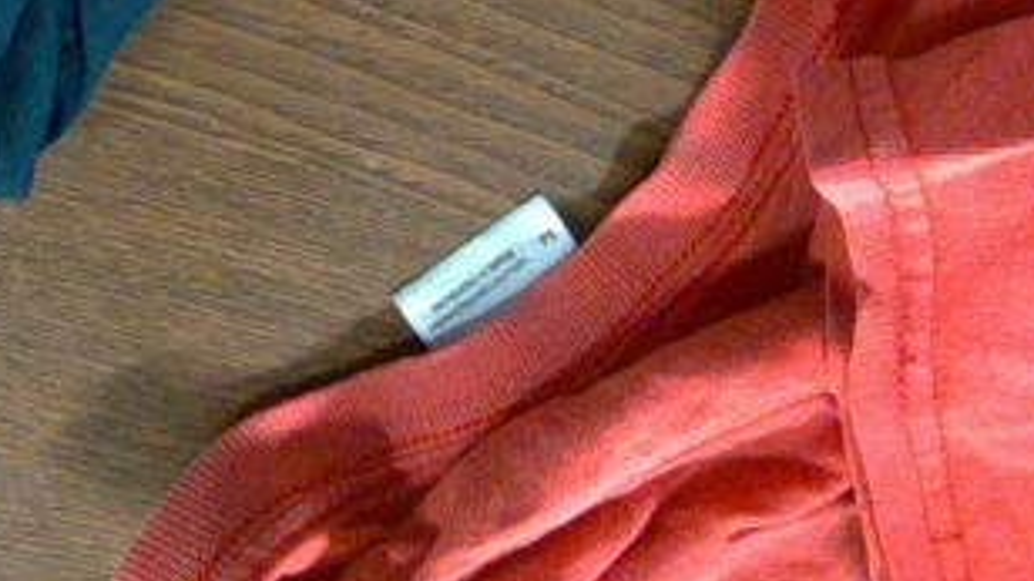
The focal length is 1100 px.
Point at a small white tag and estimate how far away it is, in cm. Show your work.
Position in the image: (495, 266)
Edges: (413, 324), (559, 222)
Apparent span = √((559 - 413)² + (324 - 222)²) = 178 px
Actual span ≈ 3.2 cm
Distance from the camera = focal length · actual span / apparent span = 1100 · 3.2 / 178 = 19.8 cm
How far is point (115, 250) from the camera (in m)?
0.19
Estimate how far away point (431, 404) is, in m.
0.20
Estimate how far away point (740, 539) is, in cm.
20.8
